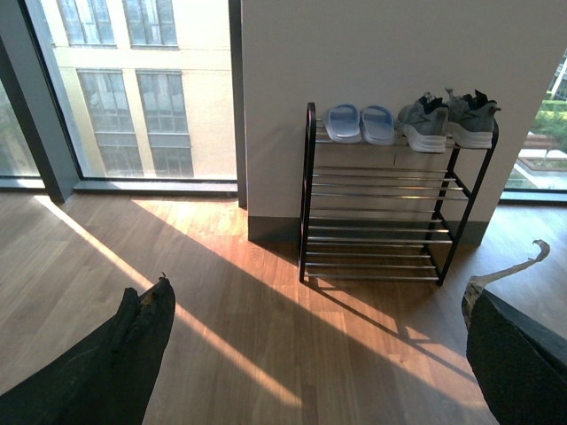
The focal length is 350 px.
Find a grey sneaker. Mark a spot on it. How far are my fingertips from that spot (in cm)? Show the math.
Where the fingertips would meet: pixel (314, 291), depth ≈ 10.2 cm
Grey sneaker: pixel (471, 114), depth ≈ 80.8 cm
Forward = object depth − fingertip depth = 80.8 − 10.2 = 70.6 cm
Right of the fingertips ≈ 42.6 cm
Down from the fingertips ≈ -25.7 cm
Distance = √(forward² + right² + down²) = √(70.6² + 42.6² + (-25.7)²) = 86.4 cm
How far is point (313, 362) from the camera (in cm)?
89.6
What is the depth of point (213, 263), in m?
1.203
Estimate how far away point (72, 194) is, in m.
1.610
